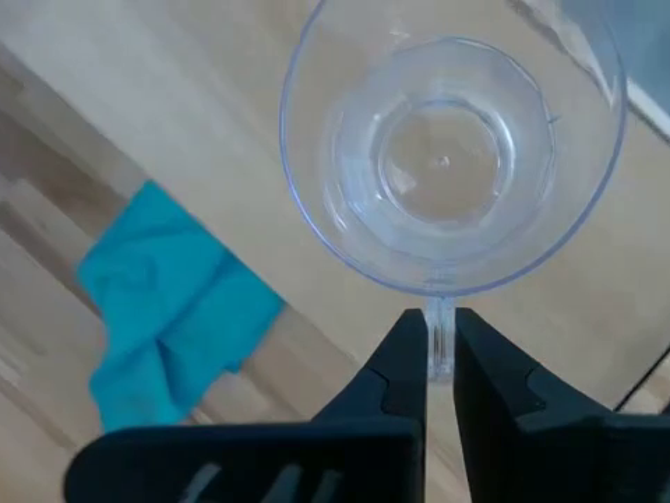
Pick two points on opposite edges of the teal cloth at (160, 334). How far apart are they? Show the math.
True size ≈ 13.8 cm
Edges: (82, 263), (211, 381)
Apparent size = √((211 - 82)² + (381 - 263)²) = 175 px
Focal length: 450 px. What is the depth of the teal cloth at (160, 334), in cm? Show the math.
Depth = focal length × true size / apparent size = 450 × 13.8 / 175 = 35.5 cm
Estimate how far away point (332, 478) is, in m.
0.04
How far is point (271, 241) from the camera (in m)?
0.24
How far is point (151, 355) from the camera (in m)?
0.36
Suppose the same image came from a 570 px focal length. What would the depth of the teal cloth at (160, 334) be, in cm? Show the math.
Depth = focal length × true size / apparent size = 570 × 13.8 / 175 = 44.9 cm
